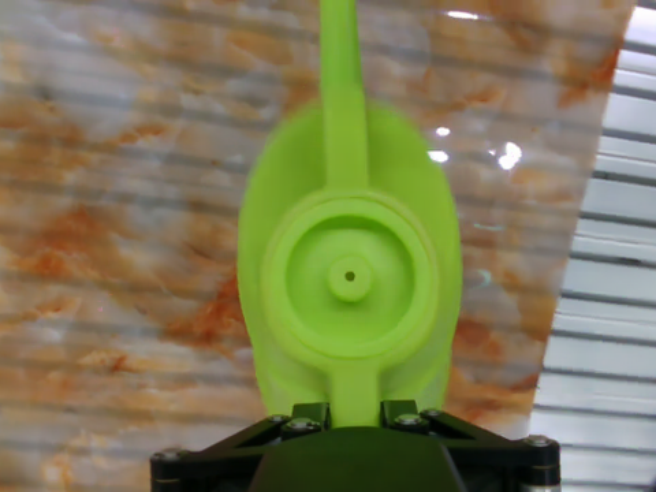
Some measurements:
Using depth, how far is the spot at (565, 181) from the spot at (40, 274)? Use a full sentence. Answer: The Euclidean distance from the spot at (565, 181) to the spot at (40, 274) measures 19.2 inches.
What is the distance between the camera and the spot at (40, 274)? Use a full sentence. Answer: Relative to the camera, the spot at (40, 274) sits at a depth of 22.0 inches.
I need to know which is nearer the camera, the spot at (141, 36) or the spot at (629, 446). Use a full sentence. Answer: Comparing the spot at (141, 36) with the spot at (629, 446), the nearer to the camera is the spot at (141, 36).
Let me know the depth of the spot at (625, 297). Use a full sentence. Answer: The distance from the camera to the spot at (625, 297) comes out to 23.9 inches.
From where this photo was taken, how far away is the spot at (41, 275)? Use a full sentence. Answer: The camera is separated from the spot at (41, 275) by 22.0 inches.
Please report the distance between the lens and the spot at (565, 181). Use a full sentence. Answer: By my estimate, the spot at (565, 181) is 22.9 inches from the camera.
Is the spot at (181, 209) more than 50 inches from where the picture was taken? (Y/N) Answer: N.
